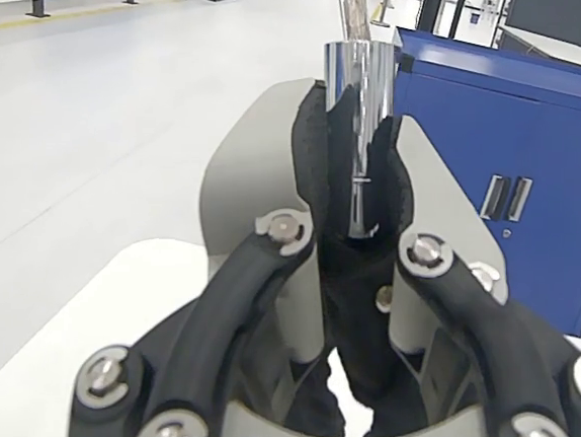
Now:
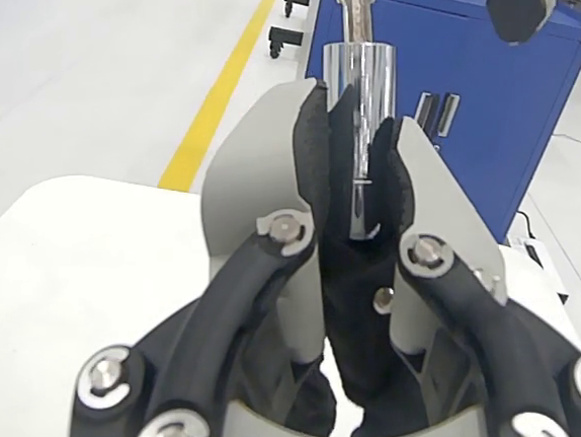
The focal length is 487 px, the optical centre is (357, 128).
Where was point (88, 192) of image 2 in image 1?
[176, 255]
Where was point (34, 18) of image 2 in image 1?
[127, 92]
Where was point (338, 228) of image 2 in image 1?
moved
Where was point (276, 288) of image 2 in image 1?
on the gripper
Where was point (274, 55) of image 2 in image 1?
hidden
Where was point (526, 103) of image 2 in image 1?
out of view
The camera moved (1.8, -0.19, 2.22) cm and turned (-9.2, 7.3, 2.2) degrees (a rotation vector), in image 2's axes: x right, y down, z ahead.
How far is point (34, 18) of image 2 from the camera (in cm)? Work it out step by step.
Same point in image 1: (127, 92)
Lens distortion: too large to triangulate
Depth ≈ 242.7 cm
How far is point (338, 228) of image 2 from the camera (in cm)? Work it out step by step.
Same point in image 1: it moved, so can't triangulate
Depth ≈ 12.4 cm
